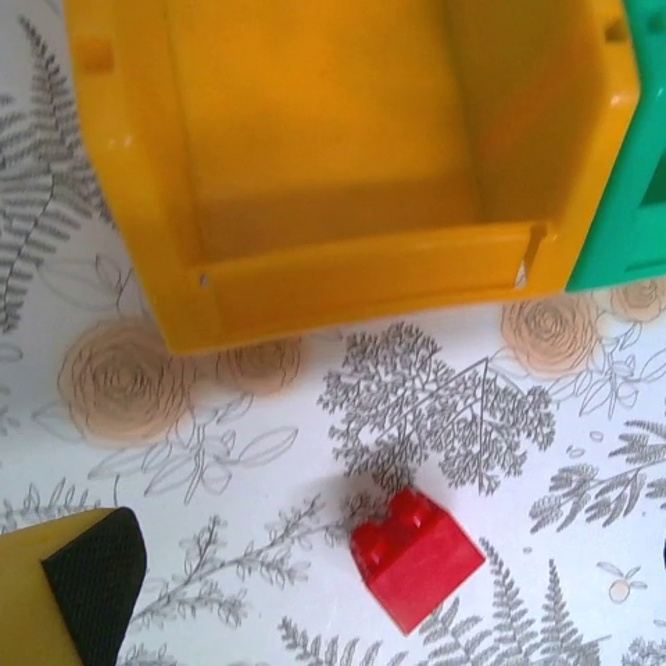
Input: Planning a pinch grasp on the red lego seen at 418,558: how wide is it?
Output: 3.2 centimeters
